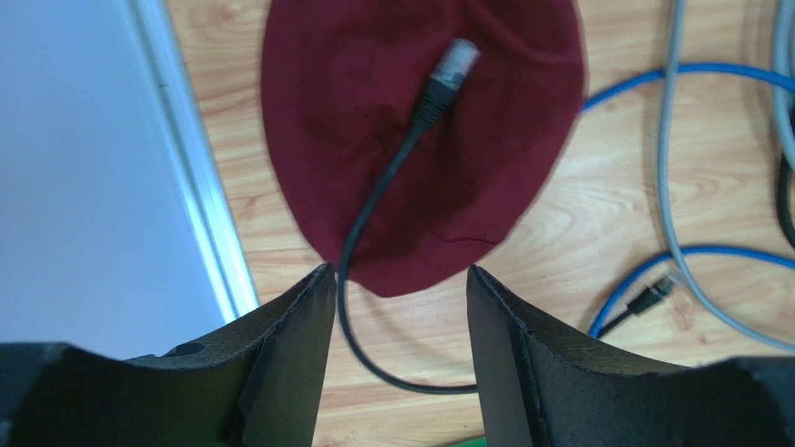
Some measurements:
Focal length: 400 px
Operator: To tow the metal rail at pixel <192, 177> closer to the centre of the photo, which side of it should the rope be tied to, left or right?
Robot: Right
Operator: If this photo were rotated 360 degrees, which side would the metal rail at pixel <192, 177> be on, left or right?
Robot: Left
